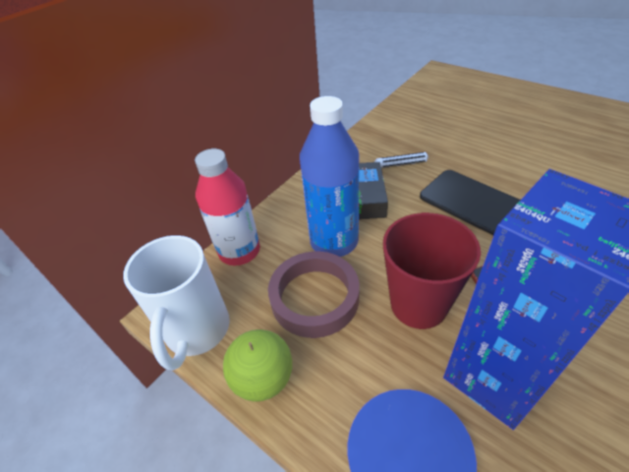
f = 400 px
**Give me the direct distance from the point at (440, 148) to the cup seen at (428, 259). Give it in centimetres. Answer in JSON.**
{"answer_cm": 26.5}

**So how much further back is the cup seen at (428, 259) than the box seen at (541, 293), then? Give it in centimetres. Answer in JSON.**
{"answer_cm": 19.1}

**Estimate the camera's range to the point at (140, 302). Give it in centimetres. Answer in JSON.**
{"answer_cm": 35.5}

